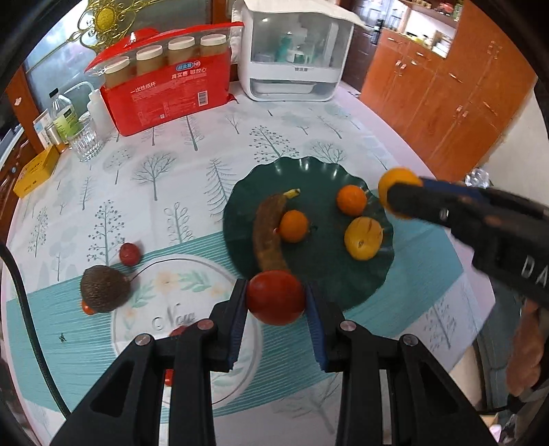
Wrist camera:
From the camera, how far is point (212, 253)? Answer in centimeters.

About 27 centimetres.

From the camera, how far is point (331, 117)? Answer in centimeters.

About 46 centimetres.

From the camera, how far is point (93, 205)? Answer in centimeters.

About 28 centimetres.

